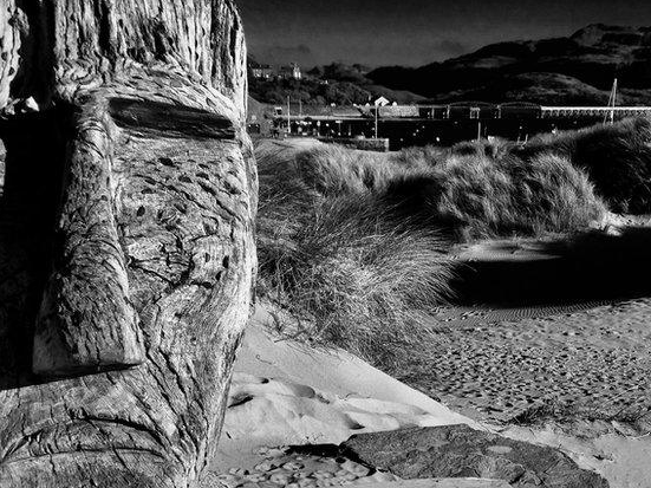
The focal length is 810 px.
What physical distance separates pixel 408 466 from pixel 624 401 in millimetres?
3717

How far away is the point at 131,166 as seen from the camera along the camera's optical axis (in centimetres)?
160

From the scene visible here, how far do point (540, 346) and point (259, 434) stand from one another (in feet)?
15.7

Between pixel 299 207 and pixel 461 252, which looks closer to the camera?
pixel 299 207

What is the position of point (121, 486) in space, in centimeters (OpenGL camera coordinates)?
(-31, -37, -127)

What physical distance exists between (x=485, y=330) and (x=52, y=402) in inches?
295

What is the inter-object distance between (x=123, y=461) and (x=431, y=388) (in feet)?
16.4

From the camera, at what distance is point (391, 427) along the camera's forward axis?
4.14m

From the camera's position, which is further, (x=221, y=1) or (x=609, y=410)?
(x=609, y=410)

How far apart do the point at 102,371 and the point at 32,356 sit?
12 centimetres

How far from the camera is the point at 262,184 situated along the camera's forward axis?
305 inches

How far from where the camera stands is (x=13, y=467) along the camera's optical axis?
4.20ft

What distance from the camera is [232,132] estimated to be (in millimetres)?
1747

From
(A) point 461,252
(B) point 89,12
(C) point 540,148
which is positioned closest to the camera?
(B) point 89,12

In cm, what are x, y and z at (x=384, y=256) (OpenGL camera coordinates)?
(55, -12, -749)

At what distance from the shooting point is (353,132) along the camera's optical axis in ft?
143

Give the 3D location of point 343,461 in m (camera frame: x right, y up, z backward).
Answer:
(0.07, -0.84, -3.11)

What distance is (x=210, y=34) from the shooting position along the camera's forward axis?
2062 mm

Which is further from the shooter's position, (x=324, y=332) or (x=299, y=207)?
(x=299, y=207)

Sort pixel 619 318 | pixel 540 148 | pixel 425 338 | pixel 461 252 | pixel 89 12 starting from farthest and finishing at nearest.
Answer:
pixel 540 148
pixel 461 252
pixel 619 318
pixel 425 338
pixel 89 12

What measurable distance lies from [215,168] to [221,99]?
341mm

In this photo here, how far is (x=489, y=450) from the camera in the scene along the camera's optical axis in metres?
3.20

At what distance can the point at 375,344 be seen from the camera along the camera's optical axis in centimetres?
654
